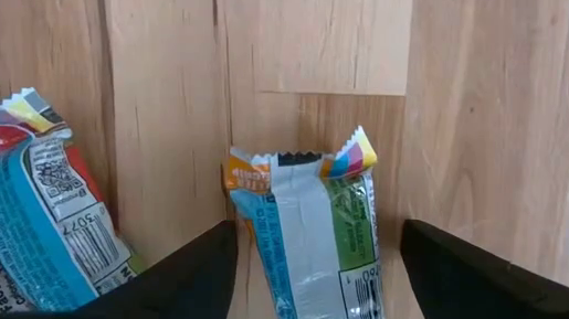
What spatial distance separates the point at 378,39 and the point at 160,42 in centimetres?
5.6

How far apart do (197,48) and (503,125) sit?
0.268 feet

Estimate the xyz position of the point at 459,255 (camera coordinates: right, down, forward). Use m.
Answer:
(0.038, 0.021, 0.076)

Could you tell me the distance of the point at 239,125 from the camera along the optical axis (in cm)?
9.5

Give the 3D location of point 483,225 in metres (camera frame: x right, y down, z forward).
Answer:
(0.053, 0.018, 0.094)

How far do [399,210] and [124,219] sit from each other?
7.6 cm

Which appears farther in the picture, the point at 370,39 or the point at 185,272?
the point at 370,39

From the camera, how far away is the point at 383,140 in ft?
0.307

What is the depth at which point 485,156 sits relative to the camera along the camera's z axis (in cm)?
9.3

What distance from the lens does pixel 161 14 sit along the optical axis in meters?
0.094

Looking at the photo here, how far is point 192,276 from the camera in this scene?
68mm

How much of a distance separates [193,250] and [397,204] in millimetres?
53

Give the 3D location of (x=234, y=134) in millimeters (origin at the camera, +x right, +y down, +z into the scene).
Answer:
(-13, -7, 96)

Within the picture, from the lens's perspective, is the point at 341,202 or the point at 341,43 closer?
the point at 341,202

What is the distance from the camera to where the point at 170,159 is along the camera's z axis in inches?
3.83

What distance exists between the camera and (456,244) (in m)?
0.082

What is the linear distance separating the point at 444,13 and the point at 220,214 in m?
0.078

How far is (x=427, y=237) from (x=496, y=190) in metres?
0.024

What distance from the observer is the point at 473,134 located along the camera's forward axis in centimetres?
9.2

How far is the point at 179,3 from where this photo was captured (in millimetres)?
93

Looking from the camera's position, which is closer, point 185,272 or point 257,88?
point 185,272
